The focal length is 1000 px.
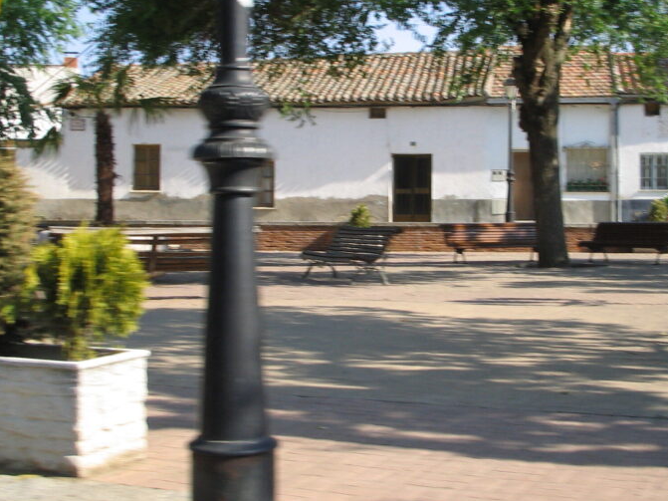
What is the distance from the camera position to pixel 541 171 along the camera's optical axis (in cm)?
1810

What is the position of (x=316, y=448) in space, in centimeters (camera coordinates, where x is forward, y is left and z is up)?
(606, 10, -118)

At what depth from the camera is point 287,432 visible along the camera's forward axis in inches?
254

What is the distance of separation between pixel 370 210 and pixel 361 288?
1740cm

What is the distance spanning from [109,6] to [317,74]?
54.4 feet

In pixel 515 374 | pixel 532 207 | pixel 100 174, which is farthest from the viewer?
pixel 532 207

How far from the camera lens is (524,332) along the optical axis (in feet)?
34.4

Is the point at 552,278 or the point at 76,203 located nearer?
the point at 552,278

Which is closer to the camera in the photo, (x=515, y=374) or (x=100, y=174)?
(x=515, y=374)

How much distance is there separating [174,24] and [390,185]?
17392 mm

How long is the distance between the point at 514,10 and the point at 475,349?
6.19m

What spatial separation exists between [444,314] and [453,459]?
6.38 meters

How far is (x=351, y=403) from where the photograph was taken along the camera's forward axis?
7229 mm

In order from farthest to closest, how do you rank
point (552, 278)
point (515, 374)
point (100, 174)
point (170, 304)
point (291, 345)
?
point (100, 174)
point (552, 278)
point (170, 304)
point (291, 345)
point (515, 374)

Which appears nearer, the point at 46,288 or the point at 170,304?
the point at 46,288

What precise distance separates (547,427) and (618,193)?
2589cm

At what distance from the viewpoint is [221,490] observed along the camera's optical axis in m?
4.36

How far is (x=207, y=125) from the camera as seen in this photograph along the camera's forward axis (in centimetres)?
443

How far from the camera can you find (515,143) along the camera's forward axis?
3156 centimetres

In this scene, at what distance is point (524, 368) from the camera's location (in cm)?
846

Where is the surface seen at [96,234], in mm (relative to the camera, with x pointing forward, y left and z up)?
(5870, 1364, 94)

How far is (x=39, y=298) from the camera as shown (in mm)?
5858

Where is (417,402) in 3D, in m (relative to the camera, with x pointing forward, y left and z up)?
(7.22, -0.60, -1.09)
